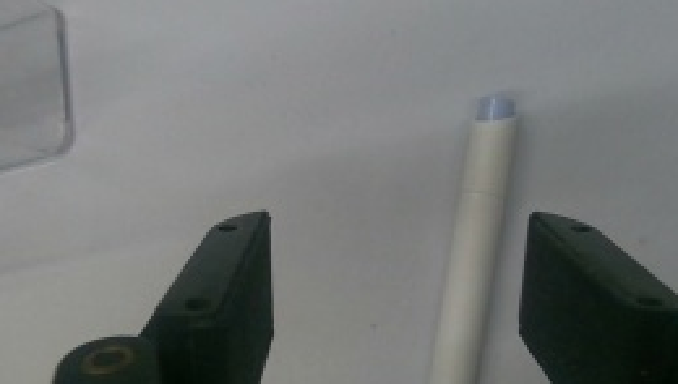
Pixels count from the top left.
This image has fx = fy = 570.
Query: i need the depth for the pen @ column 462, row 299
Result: 6.3 in
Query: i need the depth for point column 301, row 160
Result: 7.2 in
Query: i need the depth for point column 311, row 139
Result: 7.2 in
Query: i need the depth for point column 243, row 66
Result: 7.7 in
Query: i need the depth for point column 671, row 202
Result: 5.9 in
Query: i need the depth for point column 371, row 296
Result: 6.7 in
